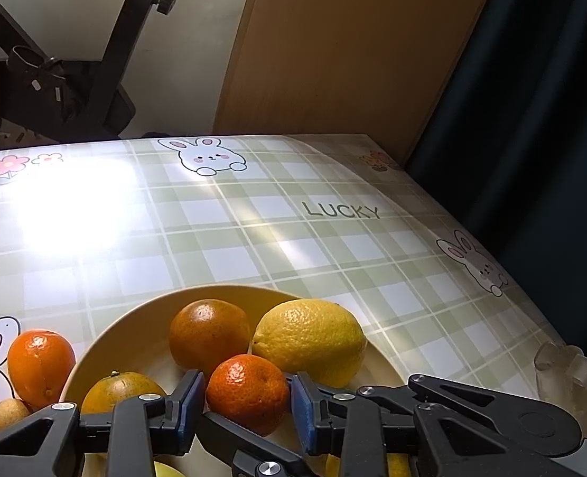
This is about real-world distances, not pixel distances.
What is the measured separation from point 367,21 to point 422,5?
0.085 meters

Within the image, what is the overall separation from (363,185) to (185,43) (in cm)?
92.2

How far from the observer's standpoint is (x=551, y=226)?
412 millimetres

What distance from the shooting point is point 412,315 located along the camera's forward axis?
310 mm

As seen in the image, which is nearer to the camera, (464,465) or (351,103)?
(464,465)

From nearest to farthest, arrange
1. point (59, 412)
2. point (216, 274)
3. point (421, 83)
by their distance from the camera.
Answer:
point (59, 412) < point (216, 274) < point (421, 83)

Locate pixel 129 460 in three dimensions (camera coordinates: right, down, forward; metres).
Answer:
(-0.030, 0.041, 0.061)

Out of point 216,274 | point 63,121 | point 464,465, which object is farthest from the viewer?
point 63,121

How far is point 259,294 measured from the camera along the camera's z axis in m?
0.233

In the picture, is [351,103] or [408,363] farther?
[351,103]

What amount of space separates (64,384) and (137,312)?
0.057 m

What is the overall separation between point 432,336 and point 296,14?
436 millimetres

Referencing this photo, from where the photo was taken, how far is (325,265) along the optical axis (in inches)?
12.51

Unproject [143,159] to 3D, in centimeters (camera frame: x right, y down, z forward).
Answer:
(-14.0, -7.9, 35.6)

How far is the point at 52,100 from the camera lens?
743 millimetres

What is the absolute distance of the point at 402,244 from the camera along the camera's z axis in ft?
1.257

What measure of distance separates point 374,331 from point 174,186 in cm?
20.6

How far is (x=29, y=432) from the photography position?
7.0 cm

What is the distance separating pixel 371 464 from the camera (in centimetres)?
6.6

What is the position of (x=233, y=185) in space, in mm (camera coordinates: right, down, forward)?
(-55, -50, 364)

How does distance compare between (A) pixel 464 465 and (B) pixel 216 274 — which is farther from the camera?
(B) pixel 216 274

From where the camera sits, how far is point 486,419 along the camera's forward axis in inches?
5.22

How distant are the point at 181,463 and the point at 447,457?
0.475ft
